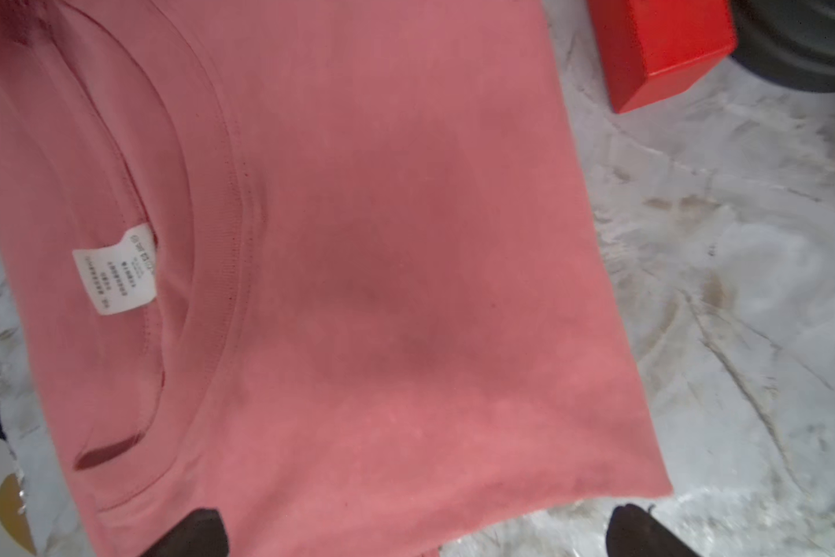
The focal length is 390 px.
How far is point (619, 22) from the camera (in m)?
0.134
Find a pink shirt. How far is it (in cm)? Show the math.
Position in the image: (383, 247)
Endpoints: (19, 310), (577, 162)
Span in the image = √((577 - 19)² + (310 - 162)²) = 577 px
Actual span ≈ 23.7 cm
Depth = focal length × actual span / span in the image = 390 × 23.7 / 577 = 16.0 cm
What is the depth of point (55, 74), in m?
0.158
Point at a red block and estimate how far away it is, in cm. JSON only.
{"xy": [654, 24], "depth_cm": 12.6}
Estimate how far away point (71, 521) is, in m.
0.192
